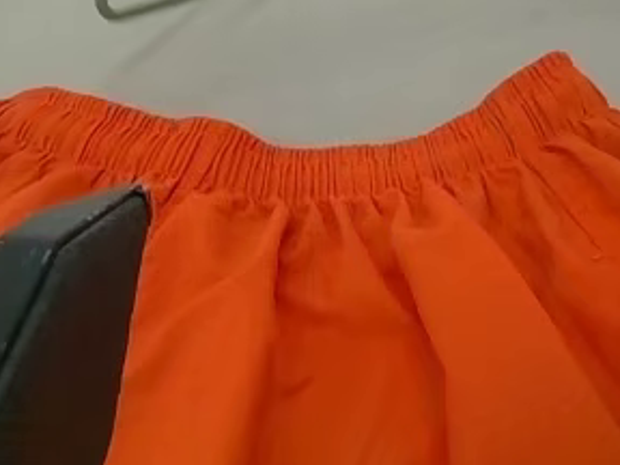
Which of the surface at (115, 125) and the surface at (317, 367) is the camera farther from? Return JSON.
Answer:
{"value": "surface at (115, 125)"}
Which of the surface at (528, 162) and the surface at (212, 386) is the camera farther from? Return JSON.
Answer:
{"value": "surface at (528, 162)"}
Which of the surface at (606, 438) and the surface at (287, 296) is the camera farther from? Return JSON.
Answer:
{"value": "surface at (287, 296)"}
What depth would a depth sensor at the camera report for the surface at (517, 78)? (in centimetres) Return JSON.
Answer:
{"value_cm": 28.1}
